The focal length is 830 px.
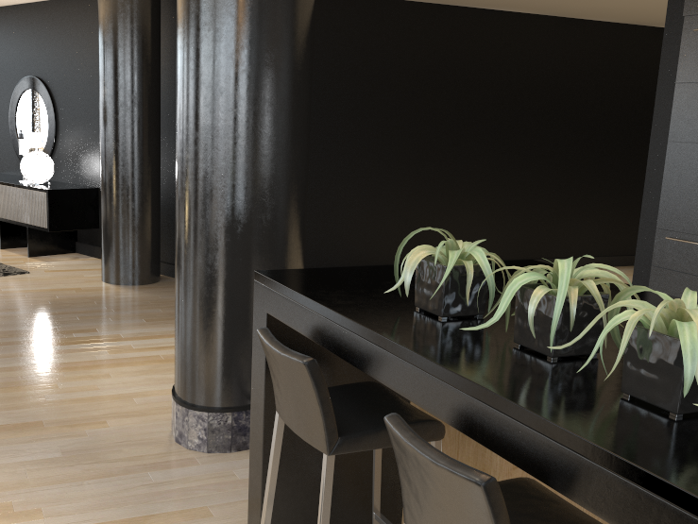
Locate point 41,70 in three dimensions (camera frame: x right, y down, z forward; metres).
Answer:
(-3.49, -2.17, 9.37)

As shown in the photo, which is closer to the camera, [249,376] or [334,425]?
[334,425]

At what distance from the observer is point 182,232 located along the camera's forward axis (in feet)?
12.6

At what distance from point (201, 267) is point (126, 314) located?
9.74ft

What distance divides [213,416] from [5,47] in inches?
301

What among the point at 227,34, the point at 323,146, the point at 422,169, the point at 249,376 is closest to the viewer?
the point at 227,34

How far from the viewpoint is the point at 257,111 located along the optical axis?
3728mm

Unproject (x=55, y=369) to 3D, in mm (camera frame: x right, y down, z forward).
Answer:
(-1820, 666, 5043)

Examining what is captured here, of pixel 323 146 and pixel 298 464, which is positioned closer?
pixel 298 464

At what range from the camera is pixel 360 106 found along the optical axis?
27.0ft

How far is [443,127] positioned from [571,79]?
1.69 meters

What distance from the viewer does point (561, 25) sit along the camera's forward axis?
9.16 metres

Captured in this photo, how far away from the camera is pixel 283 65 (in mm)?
3803

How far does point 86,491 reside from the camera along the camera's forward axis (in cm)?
343

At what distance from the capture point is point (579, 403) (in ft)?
5.30

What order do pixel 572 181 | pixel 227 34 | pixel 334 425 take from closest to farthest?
pixel 334 425
pixel 227 34
pixel 572 181

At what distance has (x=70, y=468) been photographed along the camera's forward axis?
364cm

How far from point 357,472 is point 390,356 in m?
1.14

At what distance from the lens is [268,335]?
2.43 meters

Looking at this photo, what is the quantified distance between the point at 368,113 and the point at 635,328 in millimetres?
6856

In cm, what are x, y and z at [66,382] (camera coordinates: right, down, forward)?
(-167, 71, 481)

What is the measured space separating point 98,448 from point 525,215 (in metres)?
6.49

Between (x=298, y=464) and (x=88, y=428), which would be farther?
(x=88, y=428)
